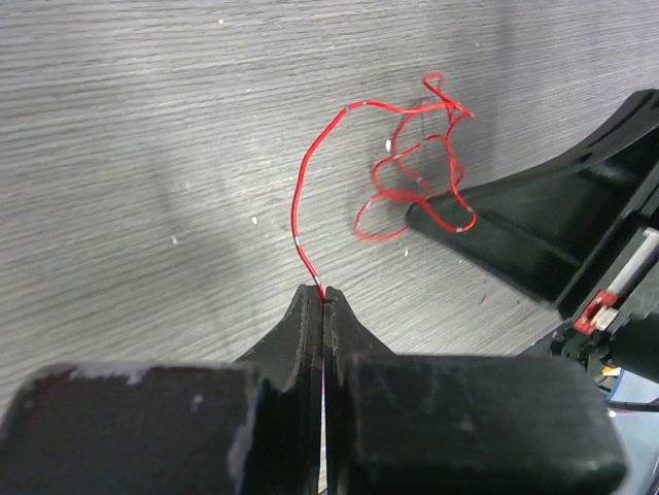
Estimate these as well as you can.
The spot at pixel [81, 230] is 0.0 centimetres above the work surface.
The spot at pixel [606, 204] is 8.4 centimetres above the work surface.
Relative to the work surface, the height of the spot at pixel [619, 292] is 9.9 centimetres.
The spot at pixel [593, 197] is 8.0 centimetres above the work surface.
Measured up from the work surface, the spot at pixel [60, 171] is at 0.0 centimetres.
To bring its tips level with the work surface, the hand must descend 4.5 centimetres.
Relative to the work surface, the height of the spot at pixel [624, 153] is 8.8 centimetres.
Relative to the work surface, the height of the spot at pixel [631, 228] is 9.8 centimetres.
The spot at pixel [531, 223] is 6.1 centimetres above the work surface.
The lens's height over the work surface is 16.4 centimetres.
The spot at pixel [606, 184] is 8.4 centimetres above the work surface.
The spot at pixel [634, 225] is 9.9 centimetres above the work surface.
